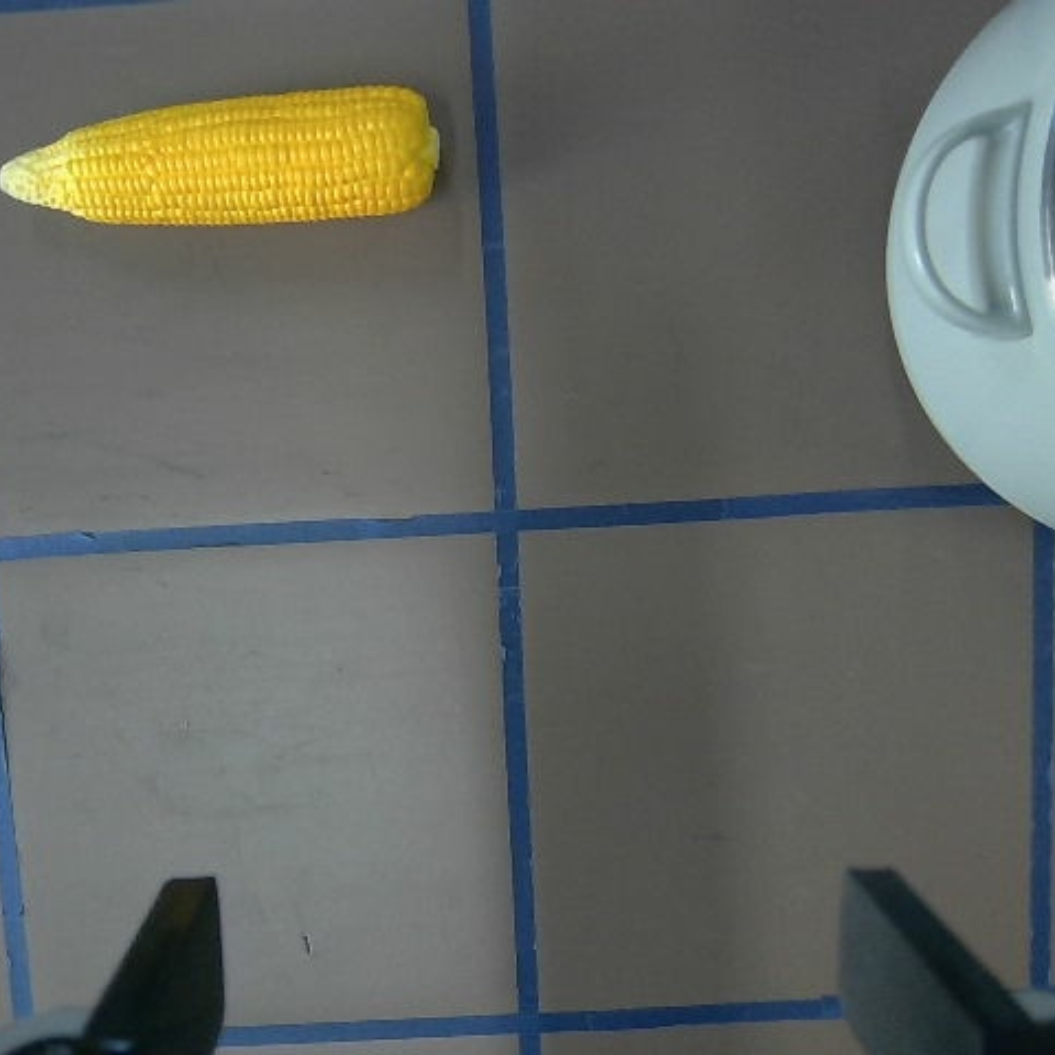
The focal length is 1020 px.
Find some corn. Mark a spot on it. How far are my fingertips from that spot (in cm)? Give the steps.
Where the fingertips would meet: at (522, 896), depth ≈ 16.0 cm
Corn: at (229, 159), depth ≈ 40.5 cm
Forward = object depth − fingertip depth = 40.5 − 16.0 = 24.5 cm
Right of the fingertips ≈ -9.8 cm
Down from the fingertips ≈ -20.4 cm
Straight-line distance = √(forward² + right² + down²) = √(24.5² + (-9.8)² + (-20.4)²) = 33.4 cm
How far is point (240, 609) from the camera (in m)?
0.466
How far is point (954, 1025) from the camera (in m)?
0.113
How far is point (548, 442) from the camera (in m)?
0.456
